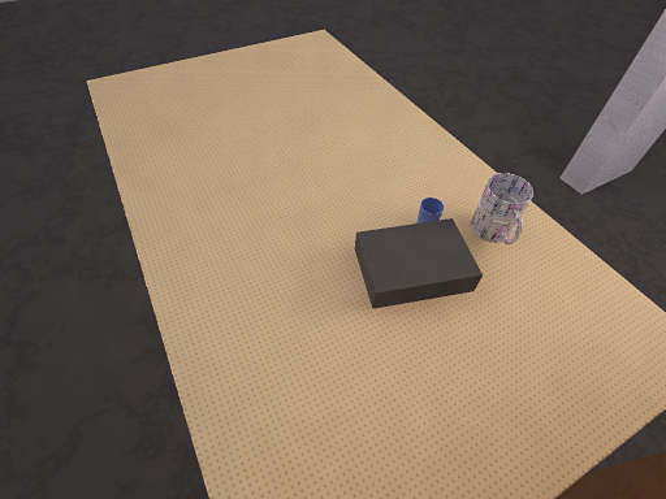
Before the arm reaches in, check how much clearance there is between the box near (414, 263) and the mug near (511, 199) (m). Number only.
0.062
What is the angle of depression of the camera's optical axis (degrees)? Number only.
52
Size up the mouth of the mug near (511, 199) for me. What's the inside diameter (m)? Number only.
0.086
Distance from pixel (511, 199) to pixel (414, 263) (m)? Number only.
0.286
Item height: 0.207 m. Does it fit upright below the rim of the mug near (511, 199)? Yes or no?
No.
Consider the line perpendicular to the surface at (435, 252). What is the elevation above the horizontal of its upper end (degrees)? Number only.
90
